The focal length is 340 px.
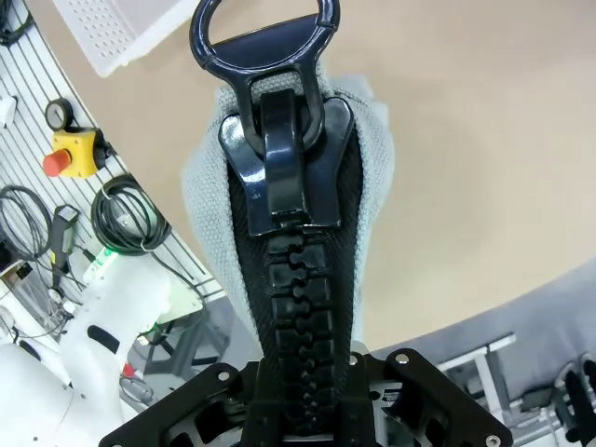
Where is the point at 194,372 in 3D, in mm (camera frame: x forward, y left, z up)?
(1537, 519, -703)

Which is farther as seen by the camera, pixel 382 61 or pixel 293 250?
pixel 382 61

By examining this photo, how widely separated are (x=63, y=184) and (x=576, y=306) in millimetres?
2425

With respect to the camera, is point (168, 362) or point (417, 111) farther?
point (168, 362)

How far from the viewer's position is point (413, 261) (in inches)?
15.63

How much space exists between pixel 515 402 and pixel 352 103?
296.1 centimetres

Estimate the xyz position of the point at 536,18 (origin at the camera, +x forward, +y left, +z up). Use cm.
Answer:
(22.9, -23.9, 21.4)

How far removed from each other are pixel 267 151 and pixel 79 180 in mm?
622

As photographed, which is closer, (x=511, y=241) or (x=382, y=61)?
(x=382, y=61)

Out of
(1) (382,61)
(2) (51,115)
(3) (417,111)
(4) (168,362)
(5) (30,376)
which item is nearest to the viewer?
(1) (382,61)

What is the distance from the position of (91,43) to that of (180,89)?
108 mm

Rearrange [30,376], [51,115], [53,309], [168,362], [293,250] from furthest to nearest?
[168,362] > [53,309] > [51,115] > [30,376] > [293,250]

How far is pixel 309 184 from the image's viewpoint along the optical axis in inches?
2.98

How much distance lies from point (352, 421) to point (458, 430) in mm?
30

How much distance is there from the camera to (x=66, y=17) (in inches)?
8.19

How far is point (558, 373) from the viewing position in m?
1.87

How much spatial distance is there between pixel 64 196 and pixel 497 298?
2.547ft

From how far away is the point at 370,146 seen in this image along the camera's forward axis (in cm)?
8.2

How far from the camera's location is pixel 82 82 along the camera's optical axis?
31.2 cm

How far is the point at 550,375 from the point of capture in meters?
1.88

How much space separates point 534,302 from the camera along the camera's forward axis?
152.7 cm

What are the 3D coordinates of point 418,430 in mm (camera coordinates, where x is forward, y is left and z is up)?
(91, -38, -64)

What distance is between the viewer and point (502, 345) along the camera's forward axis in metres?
1.67
